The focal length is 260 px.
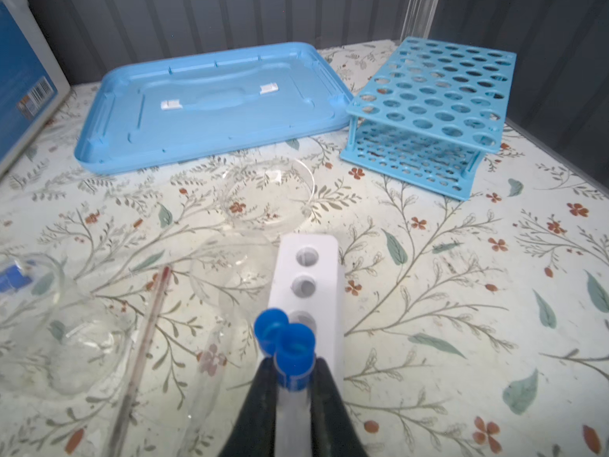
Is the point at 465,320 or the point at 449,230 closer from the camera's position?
the point at 465,320

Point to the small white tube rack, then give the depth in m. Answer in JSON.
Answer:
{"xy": [308, 274], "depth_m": 0.148}

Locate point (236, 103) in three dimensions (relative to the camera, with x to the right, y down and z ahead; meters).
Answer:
(-0.095, -0.161, 0.355)

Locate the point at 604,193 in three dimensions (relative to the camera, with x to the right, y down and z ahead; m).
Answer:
(0.281, -0.031, 0.256)

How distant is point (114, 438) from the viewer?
0.146 metres

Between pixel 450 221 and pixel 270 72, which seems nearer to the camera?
pixel 450 221

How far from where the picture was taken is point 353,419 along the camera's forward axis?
0.153m

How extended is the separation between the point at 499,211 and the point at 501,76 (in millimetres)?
143

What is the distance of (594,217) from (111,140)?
501 mm

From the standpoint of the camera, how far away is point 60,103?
0.365 metres

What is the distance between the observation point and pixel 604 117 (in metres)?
0.307

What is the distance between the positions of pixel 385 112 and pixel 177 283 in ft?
0.740

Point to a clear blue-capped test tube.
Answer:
[295, 350]

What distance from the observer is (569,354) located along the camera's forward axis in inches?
6.84

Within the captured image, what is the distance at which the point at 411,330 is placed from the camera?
0.183 metres

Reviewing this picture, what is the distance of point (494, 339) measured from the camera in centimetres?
17.9

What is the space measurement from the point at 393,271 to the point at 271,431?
0.164 m

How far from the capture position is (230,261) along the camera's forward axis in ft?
0.704

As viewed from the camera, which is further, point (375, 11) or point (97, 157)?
point (375, 11)
